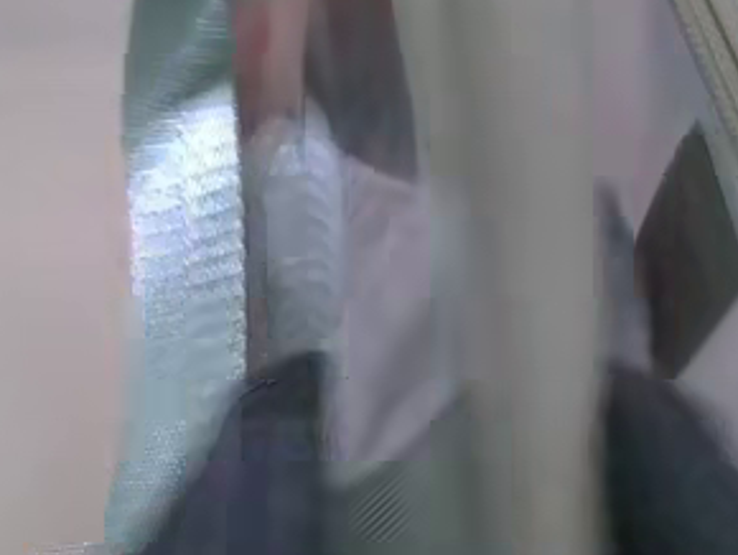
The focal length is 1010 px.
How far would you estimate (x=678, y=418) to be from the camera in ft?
0.23

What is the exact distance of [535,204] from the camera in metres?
0.07

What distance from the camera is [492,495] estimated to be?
2.78 inches

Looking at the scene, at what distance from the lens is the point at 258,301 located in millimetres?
134

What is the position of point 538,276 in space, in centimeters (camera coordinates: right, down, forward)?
(1.2, 0.0, 7.3)

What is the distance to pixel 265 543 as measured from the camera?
65 mm

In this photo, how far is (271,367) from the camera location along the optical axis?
0.09 meters

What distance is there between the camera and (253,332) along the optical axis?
13.4 centimetres

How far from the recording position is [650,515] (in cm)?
6.5

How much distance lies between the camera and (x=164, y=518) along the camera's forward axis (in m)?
0.07
